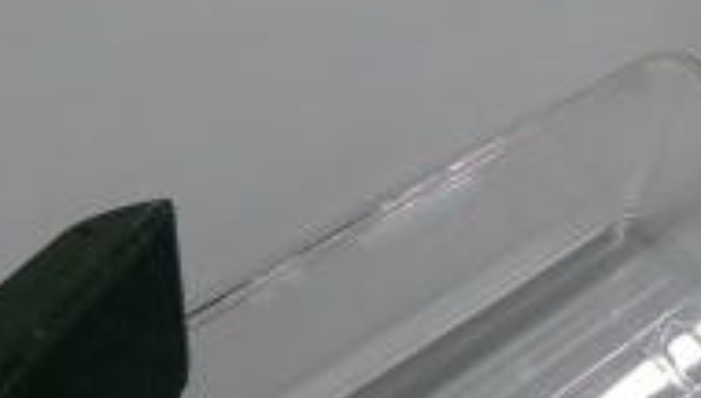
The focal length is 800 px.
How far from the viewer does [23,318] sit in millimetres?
73

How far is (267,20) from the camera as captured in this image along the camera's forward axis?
0.352 m

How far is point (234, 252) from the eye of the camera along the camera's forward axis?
0.923ft

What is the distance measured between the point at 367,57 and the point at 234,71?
0.055 meters

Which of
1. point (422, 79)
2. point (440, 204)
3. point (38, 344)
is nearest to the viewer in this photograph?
point (38, 344)

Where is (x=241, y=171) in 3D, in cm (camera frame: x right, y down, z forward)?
(-3.9, -1.0, 30.3)

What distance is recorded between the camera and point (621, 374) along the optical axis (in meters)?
0.236

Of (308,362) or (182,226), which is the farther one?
(182,226)

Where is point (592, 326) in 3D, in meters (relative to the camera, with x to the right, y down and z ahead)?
(0.077, 0.040, 0.246)

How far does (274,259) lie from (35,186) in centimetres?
10.1

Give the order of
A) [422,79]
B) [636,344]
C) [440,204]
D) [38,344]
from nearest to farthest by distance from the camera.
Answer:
[38,344] < [636,344] < [440,204] < [422,79]

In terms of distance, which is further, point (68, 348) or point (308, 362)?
point (308, 362)

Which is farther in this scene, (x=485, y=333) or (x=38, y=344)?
(x=485, y=333)

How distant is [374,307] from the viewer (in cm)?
26.1

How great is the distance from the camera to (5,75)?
349 millimetres

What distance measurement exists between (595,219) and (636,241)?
0.052 feet

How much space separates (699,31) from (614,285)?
132mm

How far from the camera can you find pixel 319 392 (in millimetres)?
246

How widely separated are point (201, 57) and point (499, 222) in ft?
0.490

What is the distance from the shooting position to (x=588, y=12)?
33.2 centimetres

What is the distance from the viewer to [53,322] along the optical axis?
0.073 metres

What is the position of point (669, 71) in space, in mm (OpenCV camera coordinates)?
(88, -35, 212)

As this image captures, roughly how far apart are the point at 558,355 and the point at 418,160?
3.59 inches
